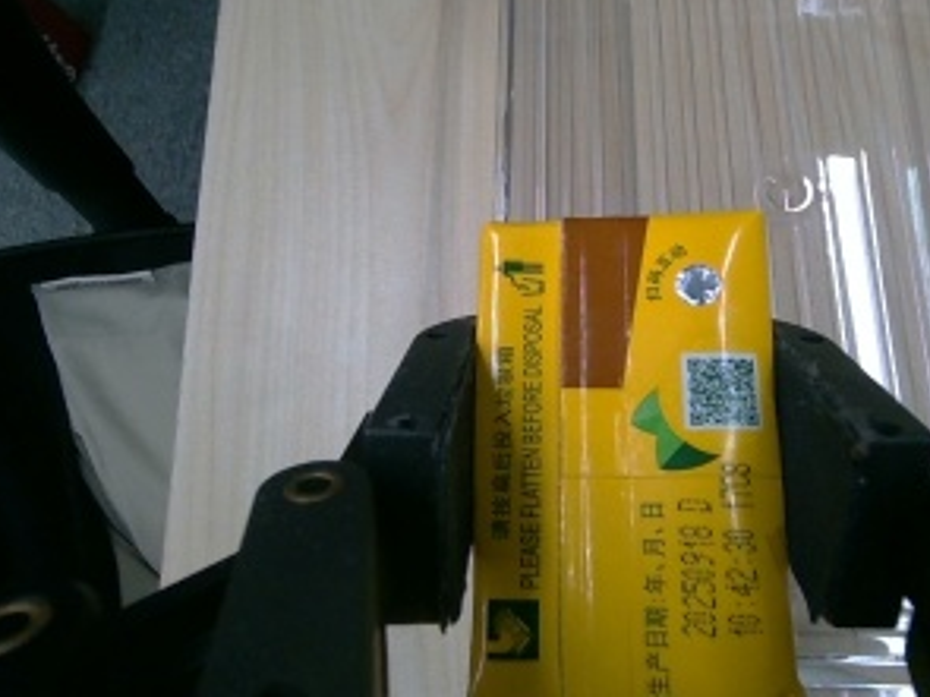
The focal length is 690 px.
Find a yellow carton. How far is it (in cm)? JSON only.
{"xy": [628, 521], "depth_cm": 7.4}
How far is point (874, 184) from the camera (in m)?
0.215
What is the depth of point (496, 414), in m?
0.079
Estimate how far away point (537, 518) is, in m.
0.075
